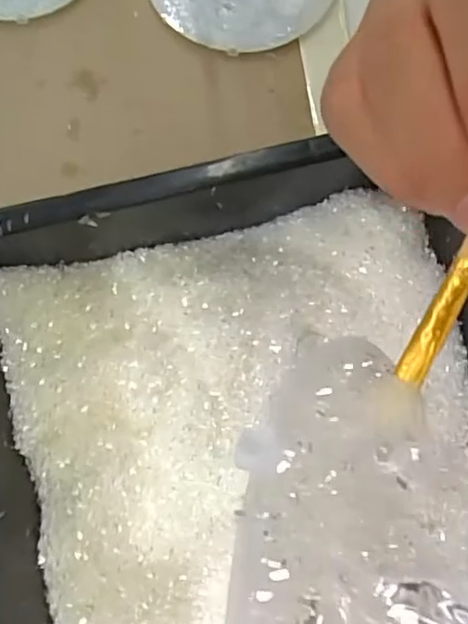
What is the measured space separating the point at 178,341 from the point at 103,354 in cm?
4.2

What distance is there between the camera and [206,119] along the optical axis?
0.378 meters

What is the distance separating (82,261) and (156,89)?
12.9 cm

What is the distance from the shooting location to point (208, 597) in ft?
1.032

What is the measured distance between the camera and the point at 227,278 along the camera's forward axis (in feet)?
1.098

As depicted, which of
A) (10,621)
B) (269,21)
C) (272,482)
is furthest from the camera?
(269,21)

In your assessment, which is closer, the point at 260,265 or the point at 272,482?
the point at 272,482

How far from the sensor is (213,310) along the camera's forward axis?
1.086ft

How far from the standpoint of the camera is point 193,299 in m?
0.332

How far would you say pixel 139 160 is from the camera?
38.3 centimetres

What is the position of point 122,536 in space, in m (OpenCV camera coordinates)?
(-0.057, 0.114, 0.303)

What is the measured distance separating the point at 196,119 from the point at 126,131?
47mm

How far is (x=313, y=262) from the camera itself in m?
0.336

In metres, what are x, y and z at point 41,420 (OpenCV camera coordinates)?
(-0.103, 0.057, 0.313)

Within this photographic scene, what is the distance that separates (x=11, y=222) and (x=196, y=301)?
109 mm

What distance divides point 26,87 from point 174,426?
0.806ft

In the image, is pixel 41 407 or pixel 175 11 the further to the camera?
pixel 175 11

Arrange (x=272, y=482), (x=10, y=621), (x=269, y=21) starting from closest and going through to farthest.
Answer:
(x=272, y=482)
(x=10, y=621)
(x=269, y=21)

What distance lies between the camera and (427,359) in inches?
5.04

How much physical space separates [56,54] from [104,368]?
0.710 feet

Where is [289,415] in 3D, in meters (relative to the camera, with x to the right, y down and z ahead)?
(0.012, 0.022, 0.124)

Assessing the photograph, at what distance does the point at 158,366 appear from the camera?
0.323 m
